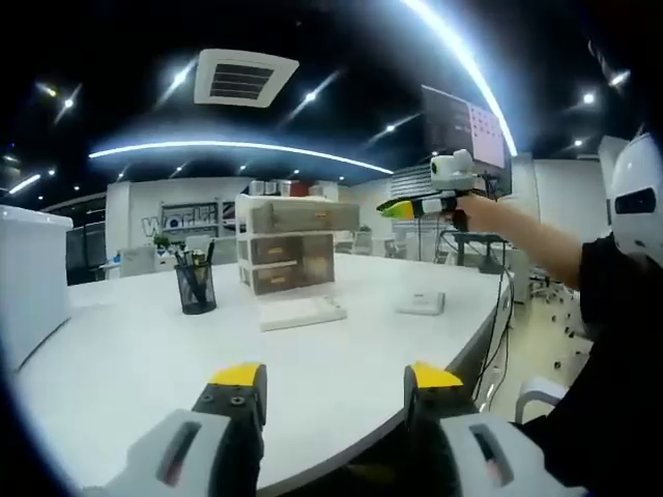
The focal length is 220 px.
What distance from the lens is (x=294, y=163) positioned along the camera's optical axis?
4.826 meters

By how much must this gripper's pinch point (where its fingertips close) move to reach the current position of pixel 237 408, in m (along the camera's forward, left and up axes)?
(-0.061, 0.035, -0.005)

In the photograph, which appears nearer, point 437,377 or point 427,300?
point 437,377

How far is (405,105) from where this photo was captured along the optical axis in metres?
2.504

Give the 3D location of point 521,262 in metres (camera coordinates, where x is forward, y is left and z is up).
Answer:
(1.970, -2.296, -0.004)

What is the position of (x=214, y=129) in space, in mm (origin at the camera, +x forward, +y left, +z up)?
(2676, 1971, 2159)

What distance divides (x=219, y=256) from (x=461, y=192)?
2.140 m

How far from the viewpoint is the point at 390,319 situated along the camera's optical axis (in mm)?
341

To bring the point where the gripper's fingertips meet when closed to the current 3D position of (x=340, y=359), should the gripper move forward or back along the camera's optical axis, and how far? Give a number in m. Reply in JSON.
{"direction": "forward", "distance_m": 0.109}

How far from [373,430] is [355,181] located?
259.45 inches

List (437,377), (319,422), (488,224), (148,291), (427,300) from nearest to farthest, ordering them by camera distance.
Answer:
(437,377) → (319,422) → (488,224) → (427,300) → (148,291)

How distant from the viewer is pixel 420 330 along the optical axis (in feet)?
0.956

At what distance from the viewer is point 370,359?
228 millimetres

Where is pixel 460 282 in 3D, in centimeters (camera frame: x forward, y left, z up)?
(54.6, -35.4, -5.7)

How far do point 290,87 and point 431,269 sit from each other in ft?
9.022

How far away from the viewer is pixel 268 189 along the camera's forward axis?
506.1cm

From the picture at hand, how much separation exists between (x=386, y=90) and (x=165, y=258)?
11.671 feet

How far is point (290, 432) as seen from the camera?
0.125 m

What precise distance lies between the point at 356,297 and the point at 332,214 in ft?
0.610

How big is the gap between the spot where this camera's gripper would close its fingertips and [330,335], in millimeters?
179

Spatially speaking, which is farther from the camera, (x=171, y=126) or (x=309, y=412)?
(x=171, y=126)

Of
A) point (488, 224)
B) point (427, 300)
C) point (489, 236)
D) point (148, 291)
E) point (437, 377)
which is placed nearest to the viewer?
point (437, 377)

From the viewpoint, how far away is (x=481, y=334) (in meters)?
0.281

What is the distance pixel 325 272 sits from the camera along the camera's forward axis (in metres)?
0.584

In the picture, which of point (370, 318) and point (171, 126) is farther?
point (171, 126)

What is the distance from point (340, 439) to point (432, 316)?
0.272 m

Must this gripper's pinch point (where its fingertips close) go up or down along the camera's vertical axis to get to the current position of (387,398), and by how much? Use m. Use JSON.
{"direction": "down", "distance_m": 0.070}
